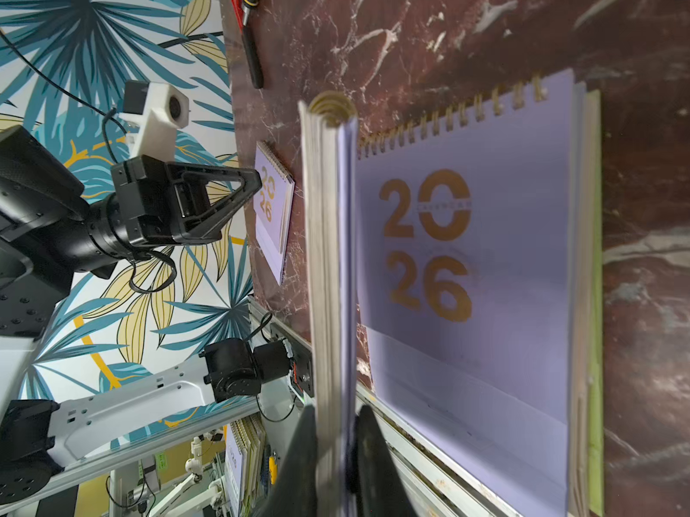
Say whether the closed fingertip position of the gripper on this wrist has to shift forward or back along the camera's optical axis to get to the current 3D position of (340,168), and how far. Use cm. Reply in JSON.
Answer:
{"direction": "back", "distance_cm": 3.3}

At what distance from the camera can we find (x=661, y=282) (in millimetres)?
136

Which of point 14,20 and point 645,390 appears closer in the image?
point 645,390

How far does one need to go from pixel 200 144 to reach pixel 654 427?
842mm

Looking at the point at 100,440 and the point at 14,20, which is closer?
the point at 100,440

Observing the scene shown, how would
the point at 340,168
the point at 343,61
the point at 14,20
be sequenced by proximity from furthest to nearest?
the point at 14,20 → the point at 343,61 → the point at 340,168

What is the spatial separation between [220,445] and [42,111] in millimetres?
1191

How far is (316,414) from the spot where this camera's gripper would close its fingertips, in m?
0.020

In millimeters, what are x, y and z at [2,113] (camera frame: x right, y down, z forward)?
(-655, -259, 527)

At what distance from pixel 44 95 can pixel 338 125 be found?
2.716 feet

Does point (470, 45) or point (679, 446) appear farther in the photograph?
point (470, 45)

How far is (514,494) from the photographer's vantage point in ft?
0.527

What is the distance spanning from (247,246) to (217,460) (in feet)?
3.053

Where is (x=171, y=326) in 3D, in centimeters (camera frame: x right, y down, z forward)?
(-43.9, 15.9, 72.1)

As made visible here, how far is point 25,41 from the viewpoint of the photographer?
1.758 feet

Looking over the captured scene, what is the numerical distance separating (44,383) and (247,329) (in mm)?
432

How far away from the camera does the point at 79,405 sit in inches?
15.32

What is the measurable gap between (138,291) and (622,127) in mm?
818

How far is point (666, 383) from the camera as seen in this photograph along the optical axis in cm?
14.0

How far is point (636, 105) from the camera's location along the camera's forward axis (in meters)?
0.134

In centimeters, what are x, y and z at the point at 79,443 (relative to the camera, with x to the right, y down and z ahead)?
(-34.7, 22.5, 37.0)

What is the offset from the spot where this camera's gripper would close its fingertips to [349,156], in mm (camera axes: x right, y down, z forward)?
(3, -70, -33)

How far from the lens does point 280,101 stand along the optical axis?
0.452 meters

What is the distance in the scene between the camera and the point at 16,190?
216mm

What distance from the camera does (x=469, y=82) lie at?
0.195 m

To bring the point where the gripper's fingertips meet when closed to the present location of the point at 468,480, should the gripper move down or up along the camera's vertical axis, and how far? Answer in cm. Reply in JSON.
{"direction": "down", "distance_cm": 11.9}

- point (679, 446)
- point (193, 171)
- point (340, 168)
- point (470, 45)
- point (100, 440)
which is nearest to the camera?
point (340, 168)
